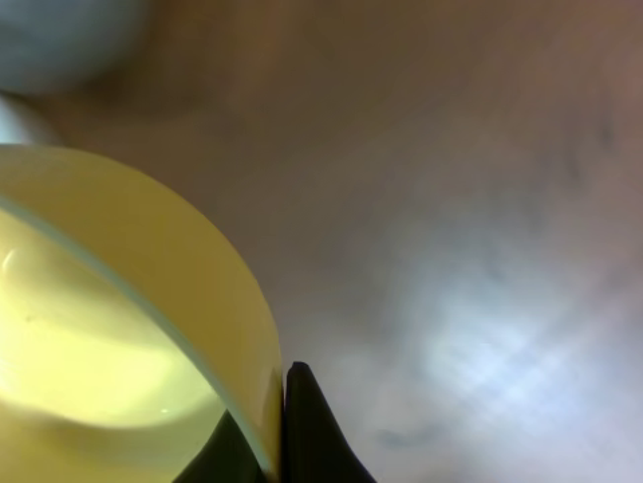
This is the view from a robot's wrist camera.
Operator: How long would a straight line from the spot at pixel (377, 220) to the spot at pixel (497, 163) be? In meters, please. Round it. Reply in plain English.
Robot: About 0.07 m.
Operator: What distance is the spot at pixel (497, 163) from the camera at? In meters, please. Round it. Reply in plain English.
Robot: Depth: 0.23 m.
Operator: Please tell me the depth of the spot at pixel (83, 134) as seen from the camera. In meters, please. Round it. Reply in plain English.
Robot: I'd estimate 0.22 m.
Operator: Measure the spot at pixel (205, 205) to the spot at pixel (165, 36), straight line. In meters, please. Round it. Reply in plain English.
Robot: roughly 0.09 m
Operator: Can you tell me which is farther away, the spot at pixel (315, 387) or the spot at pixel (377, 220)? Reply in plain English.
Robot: The spot at pixel (377, 220) is deeper.
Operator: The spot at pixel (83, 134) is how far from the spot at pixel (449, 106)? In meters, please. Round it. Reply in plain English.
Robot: About 0.19 m, straight-line.
